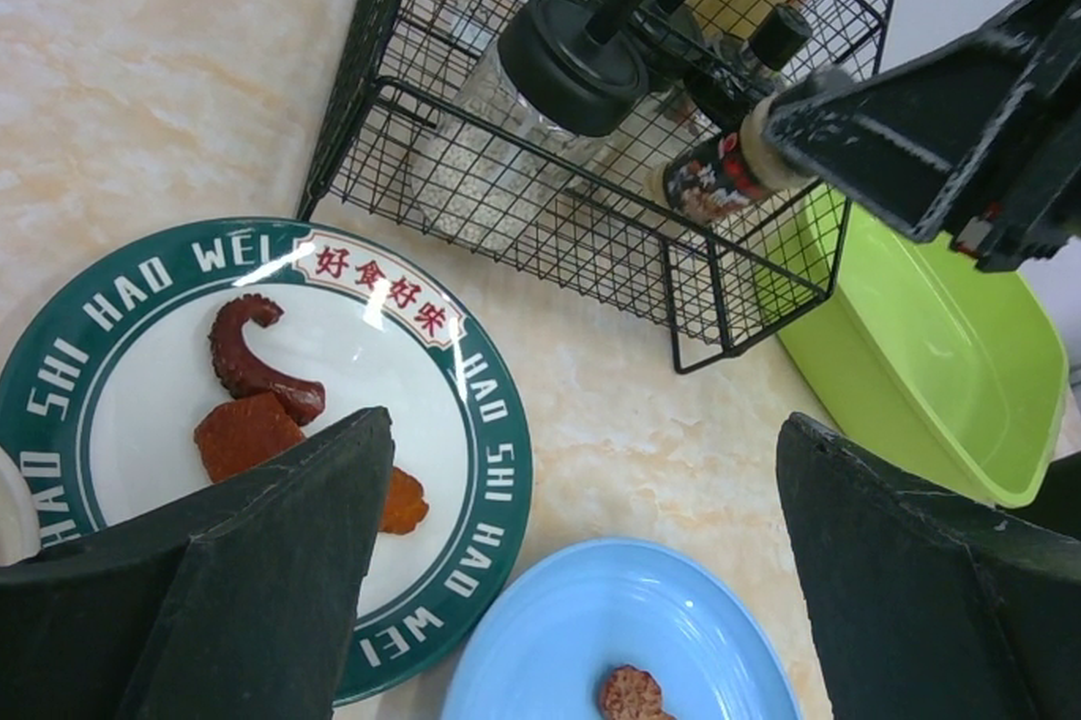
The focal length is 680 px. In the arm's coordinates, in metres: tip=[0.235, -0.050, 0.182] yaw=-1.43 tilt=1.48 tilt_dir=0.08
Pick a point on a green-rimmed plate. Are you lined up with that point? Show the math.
Green-rimmed plate: pixel (108, 389)
Where the gripper would land if it went straight down: (333, 594)
Gap right in the image ≈ -0.098 m
Gap up in the image ≈ 0.055 m
Image right, in the arm's axes = (cos(yaw), sin(yaw)) = (cos(-1.43), sin(-1.43)) = (0.140, -0.990)
Image up, in the arm's axes = (-sin(yaw), cos(yaw)) = (0.990, 0.140)
Move = gap right · image right + gap up · image up = -0.098 · (0.140, -0.990) + 0.055 · (0.990, 0.140) = (0.041, 0.105) m
New position = tip + move = (0.235, -0.050) + (0.041, 0.105) = (0.276, 0.055) m
Distance to move = √(0.041² + 0.105²) = 0.113 m
Lined up (within 0.02 m)? 0.113 ≥ 0.02, so no
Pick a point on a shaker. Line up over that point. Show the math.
Shaker: pixel (554, 87)
Where the gripper would land if it went straight down: (333, 594)
Gap right in the image ≈ 0.009 m
Gap up in the image ≈ 0.165 m
Image right, in the arm's axes = (cos(yaw), sin(yaw)) = (cos(-1.43), sin(-1.43)) = (0.140, -0.990)
Image up, in the arm's axes = (-sin(yaw), cos(yaw)) = (0.990, 0.140)
Move = gap right · image right + gap up · image up = 0.009 · (0.140, -0.990) + 0.165 · (0.990, 0.140) = (0.165, 0.014) m
New position = tip + move = (0.235, -0.050) + (0.165, 0.014) = (0.400, -0.036) m
Distance to move = √(0.165² + 0.014²) = 0.166 m
Already lined up (within 0.02 m)? 0.166 ≥ 0.02, so no
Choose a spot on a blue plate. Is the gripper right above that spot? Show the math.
Blue plate: pixel (614, 605)
Where the gripper would land if it went straight down: (333, 594)
Gap right in the image ≈ 0.130 m
Gap up in the image ≈ 0.011 m
Image right, in the arm's axes = (cos(yaw), sin(yaw)) = (cos(-1.43), sin(-1.43)) = (0.140, -0.990)
Image up, in the arm's axes = (-sin(yaw), cos(yaw)) = (0.990, 0.140)
Move = gap right · image right + gap up · image up = 0.130 · (0.140, -0.990) + 0.011 · (0.990, 0.140) = (0.029, -0.127) m
New position = tip + move = (0.235, -0.050) + (0.029, -0.127) = (0.264, -0.177) m
Distance to move = √(0.029² + (-0.127)²) = 0.130 m
Lined up (within 0.02 m)? 0.130 ≥ 0.02, so no
